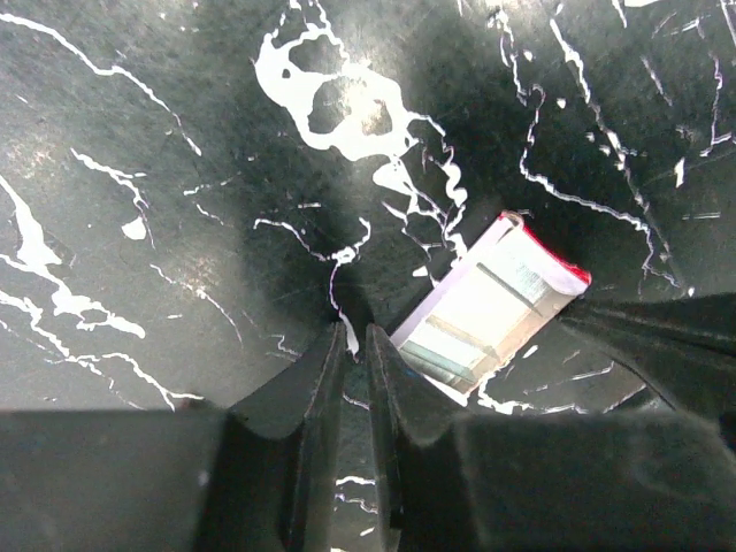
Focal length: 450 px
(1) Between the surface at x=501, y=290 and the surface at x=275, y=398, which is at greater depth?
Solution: surface at x=501, y=290
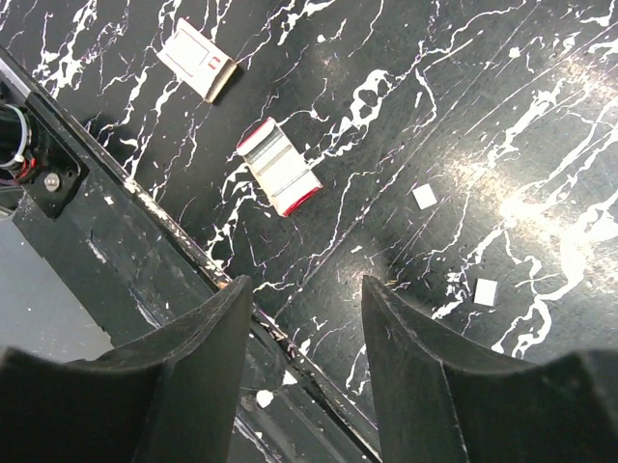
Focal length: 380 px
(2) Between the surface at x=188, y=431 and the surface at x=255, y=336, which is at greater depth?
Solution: surface at x=255, y=336
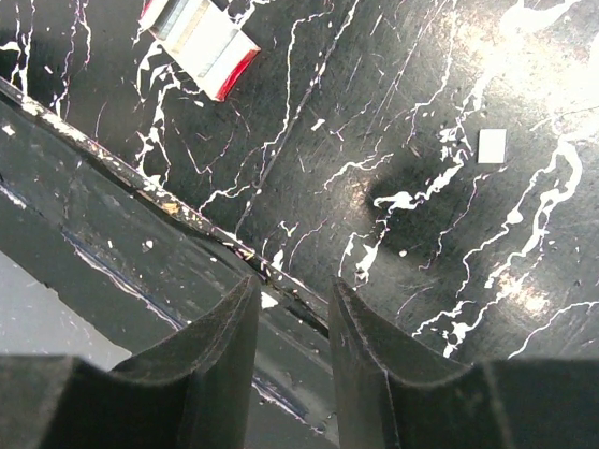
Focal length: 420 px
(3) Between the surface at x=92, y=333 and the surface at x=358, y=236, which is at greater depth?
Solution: surface at x=92, y=333
